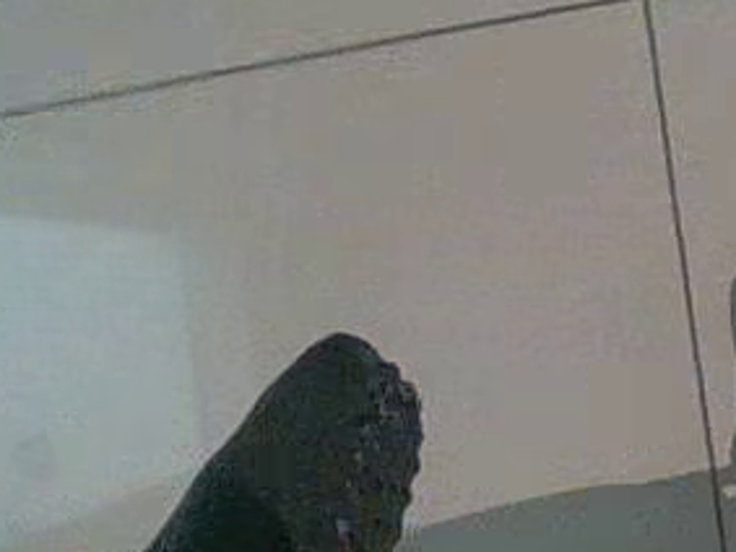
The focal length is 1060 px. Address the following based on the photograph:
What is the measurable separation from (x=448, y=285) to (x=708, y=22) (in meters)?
0.219

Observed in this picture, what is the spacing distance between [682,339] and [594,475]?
0.324 ft

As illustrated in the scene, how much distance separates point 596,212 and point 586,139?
1.72 inches

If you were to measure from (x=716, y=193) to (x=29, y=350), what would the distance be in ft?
1.486

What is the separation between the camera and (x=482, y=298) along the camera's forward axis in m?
0.639

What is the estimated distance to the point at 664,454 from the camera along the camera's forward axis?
0.615 m

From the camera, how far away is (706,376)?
1.989 ft

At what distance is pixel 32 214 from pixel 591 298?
36.5 centimetres

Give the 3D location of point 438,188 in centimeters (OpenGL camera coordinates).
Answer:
(4.4, 5.1, -64.0)

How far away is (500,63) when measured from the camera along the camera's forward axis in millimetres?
632

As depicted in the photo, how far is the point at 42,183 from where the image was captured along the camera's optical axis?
716 mm

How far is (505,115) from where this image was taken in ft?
2.068

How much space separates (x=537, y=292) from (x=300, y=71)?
0.200 metres

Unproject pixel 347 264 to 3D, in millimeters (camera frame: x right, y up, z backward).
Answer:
(-11, 6, -658)

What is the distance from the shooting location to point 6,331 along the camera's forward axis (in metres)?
0.729

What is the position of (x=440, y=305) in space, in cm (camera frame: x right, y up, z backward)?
(4.6, -1.9, -64.4)

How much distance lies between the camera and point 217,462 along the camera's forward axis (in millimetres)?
84

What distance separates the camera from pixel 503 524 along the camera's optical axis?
643 mm
